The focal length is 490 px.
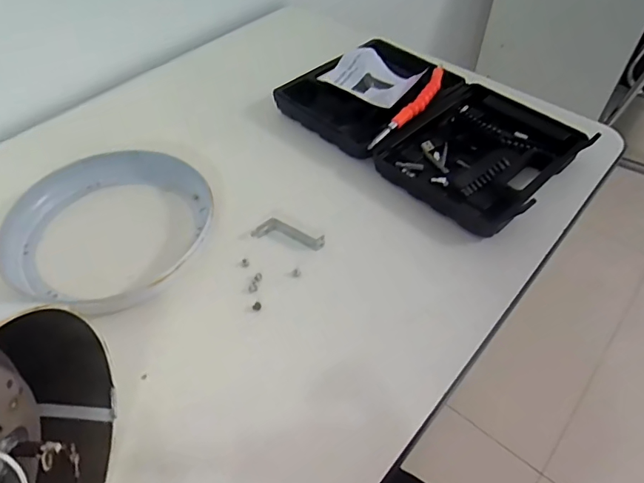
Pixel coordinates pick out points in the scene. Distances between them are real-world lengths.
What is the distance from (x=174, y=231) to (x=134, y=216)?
0.053 metres

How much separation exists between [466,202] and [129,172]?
37.6cm

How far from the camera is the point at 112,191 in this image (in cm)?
55.0

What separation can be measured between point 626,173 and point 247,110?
1110 mm

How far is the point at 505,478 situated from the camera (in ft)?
3.370

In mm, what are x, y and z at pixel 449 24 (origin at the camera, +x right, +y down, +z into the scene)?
(335, -568, 1283)

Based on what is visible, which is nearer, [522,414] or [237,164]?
[237,164]

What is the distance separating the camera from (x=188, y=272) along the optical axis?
1.516 feet

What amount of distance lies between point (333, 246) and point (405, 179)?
11.5 centimetres

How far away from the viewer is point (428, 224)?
51.6cm

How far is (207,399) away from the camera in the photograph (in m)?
0.399

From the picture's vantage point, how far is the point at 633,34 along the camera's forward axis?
103.8cm

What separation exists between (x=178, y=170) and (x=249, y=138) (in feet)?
0.308

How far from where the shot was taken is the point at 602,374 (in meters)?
1.058

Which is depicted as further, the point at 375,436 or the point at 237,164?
the point at 237,164

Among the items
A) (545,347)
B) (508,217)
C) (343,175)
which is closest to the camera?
(508,217)

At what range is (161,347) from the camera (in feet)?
1.388

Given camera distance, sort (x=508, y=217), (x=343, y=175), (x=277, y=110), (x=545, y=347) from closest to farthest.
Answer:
(x=508, y=217) → (x=343, y=175) → (x=277, y=110) → (x=545, y=347)

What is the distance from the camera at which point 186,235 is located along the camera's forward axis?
50.6 centimetres

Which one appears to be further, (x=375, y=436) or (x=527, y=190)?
(x=527, y=190)

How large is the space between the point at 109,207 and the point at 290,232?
20.5 cm

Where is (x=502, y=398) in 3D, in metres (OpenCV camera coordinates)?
(0.418, 0.363, 1.134)

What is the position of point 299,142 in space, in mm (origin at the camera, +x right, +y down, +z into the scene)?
(-27, -120, 594)
